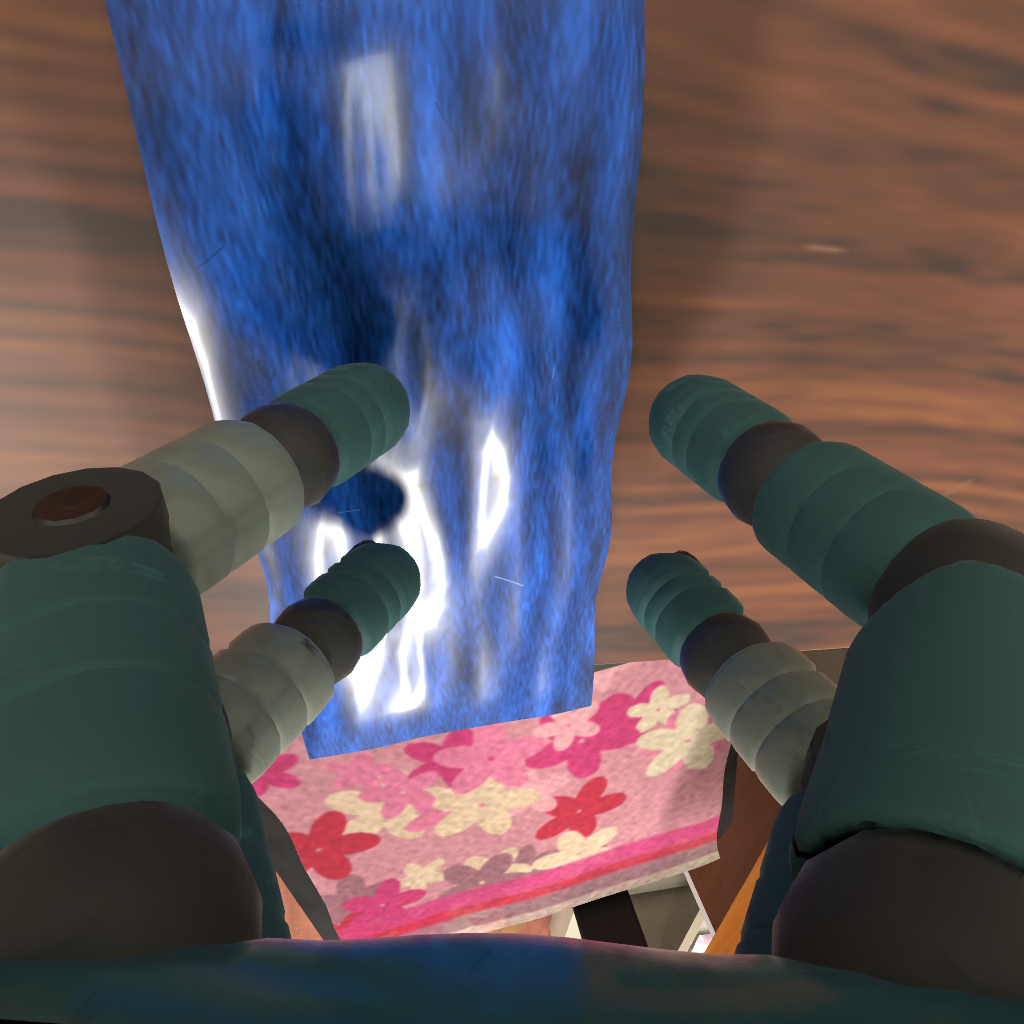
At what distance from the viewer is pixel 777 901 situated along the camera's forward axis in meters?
0.080

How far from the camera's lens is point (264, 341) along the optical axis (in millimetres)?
120

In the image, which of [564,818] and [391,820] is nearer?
[391,820]

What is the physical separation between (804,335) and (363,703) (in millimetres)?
135

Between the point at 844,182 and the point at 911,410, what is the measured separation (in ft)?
0.201

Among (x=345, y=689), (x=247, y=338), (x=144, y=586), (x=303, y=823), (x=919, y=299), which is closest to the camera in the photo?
(x=144, y=586)

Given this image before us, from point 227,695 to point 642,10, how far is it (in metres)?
0.122

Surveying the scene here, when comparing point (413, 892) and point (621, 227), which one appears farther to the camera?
point (413, 892)

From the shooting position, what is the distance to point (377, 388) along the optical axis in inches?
4.29

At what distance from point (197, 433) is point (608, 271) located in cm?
7.8

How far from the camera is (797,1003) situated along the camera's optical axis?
1.36 inches

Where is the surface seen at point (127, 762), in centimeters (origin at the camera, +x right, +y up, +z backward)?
(-2.7, -1.7, -4.8)

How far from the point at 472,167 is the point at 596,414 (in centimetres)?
5.3

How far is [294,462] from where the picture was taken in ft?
0.310

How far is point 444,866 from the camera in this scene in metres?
0.704

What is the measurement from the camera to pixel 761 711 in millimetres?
103

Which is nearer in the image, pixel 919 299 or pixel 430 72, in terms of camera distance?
pixel 430 72

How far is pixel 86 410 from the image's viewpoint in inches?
4.82

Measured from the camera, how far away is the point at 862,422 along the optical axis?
164 millimetres

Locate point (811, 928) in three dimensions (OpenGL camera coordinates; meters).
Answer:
(0.019, -0.026, -0.043)

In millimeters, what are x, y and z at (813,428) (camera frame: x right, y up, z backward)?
(71, 20, -162)

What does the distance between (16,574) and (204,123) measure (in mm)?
73

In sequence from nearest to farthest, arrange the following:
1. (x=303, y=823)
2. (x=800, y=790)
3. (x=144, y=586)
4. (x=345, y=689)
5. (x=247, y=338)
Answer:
(x=144, y=586)
(x=800, y=790)
(x=247, y=338)
(x=345, y=689)
(x=303, y=823)
